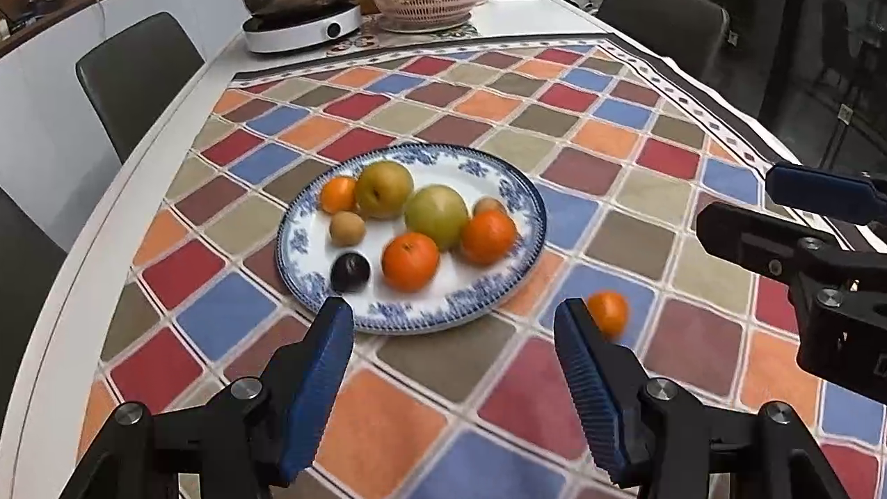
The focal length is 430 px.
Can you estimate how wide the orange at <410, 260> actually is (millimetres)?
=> Maybe 42 millimetres.
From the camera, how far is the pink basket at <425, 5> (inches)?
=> Maybe 28.6 inches.
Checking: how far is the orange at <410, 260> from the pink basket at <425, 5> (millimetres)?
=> About 595 millimetres apart.
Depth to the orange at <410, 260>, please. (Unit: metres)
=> About 0.281 metres from the camera.
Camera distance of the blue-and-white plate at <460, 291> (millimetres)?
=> About 285 millimetres from the camera.
